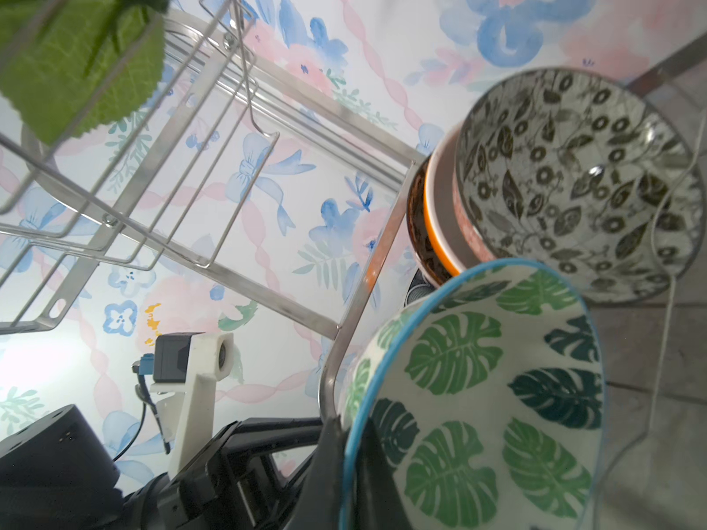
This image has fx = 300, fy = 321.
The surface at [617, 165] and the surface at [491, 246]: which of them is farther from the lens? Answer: surface at [617, 165]
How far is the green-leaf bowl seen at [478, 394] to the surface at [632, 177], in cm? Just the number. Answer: 13.4
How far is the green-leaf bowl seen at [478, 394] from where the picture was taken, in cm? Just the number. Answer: 14.6
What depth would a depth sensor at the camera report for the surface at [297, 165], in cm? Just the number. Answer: 63.4
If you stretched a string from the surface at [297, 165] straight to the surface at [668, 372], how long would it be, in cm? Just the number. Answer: 60.9
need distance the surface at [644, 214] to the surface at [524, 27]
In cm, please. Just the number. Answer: 23.0
